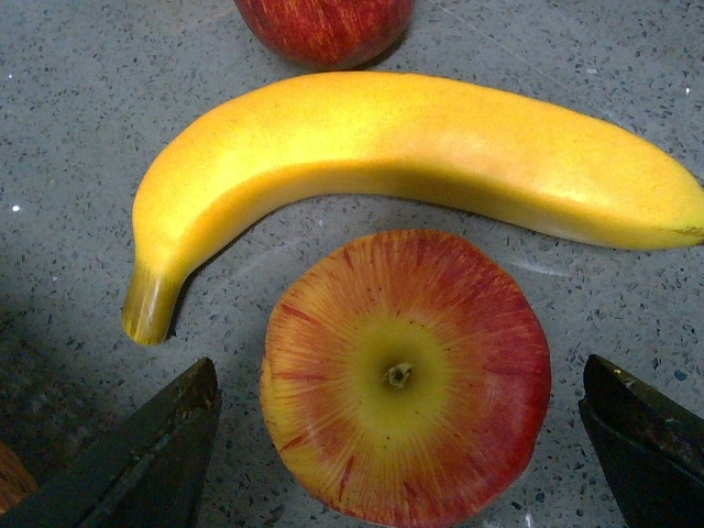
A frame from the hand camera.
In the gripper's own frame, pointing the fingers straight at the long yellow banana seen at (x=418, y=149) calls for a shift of 1.2 centimetres right and 3.5 centimetres up.
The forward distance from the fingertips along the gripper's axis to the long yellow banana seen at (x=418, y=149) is 5.7 centimetres.
